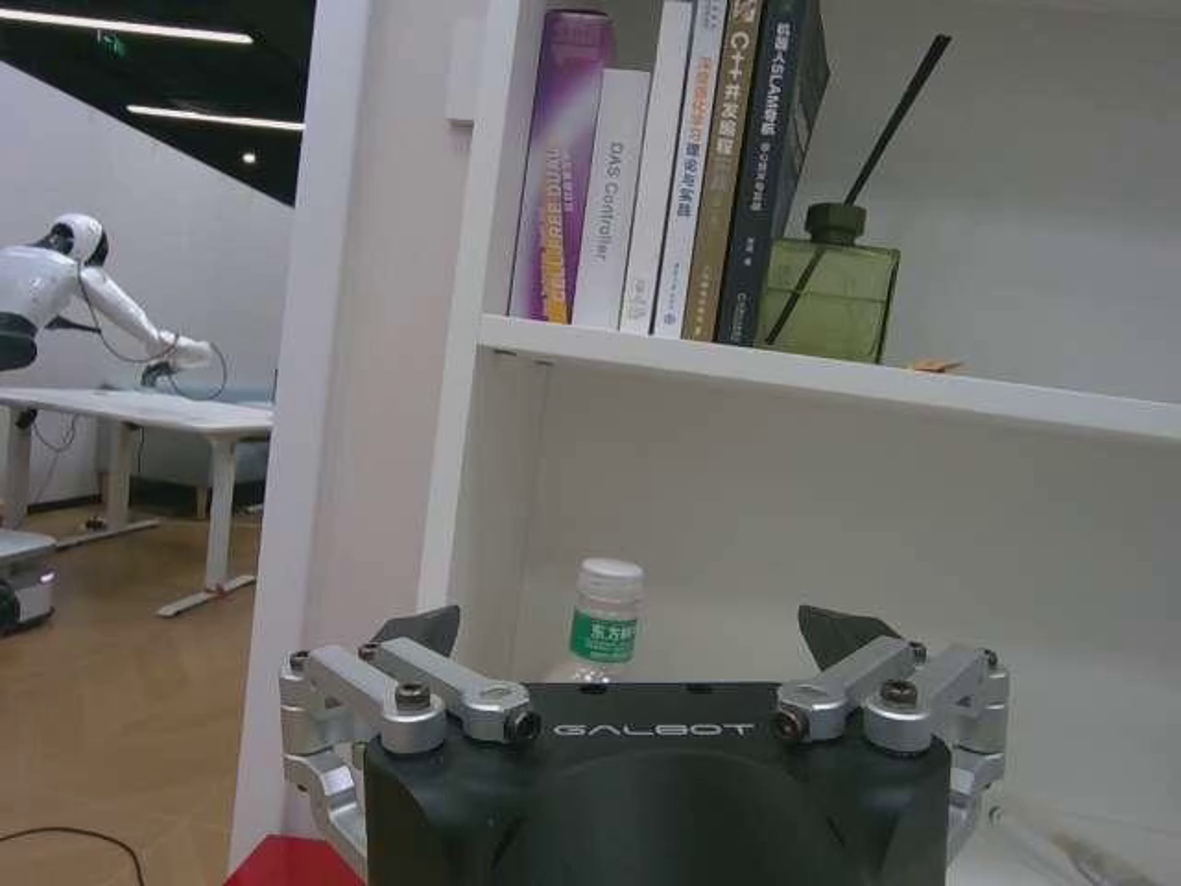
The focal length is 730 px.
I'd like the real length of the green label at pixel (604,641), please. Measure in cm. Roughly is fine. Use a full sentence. The estimate for the length of the green label at pixel (604,641) is 4 cm.
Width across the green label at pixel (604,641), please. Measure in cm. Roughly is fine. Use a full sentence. The estimated width of the green label at pixel (604,641) is 3 cm.
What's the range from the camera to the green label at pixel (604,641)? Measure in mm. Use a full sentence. The distance from the camera to the green label at pixel (604,641) is 440 mm.
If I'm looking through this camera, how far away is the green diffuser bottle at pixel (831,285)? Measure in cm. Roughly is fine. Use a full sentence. The distance between the lens and the green diffuser bottle at pixel (831,285) is 50 cm.
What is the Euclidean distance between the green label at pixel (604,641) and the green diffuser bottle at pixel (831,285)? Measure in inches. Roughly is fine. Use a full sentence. Measured point to point, the green label at pixel (604,641) and the green diffuser bottle at pixel (831,285) are 11 in apart.
